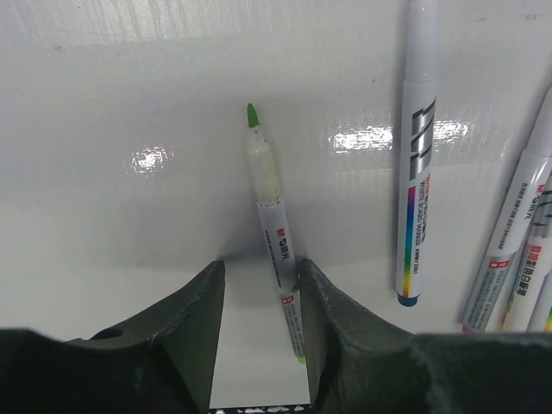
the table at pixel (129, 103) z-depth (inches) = 4.3
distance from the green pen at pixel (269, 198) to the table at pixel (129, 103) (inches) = 2.3
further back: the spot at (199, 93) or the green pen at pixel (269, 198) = green pen at pixel (269, 198)
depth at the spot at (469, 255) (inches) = 5.8
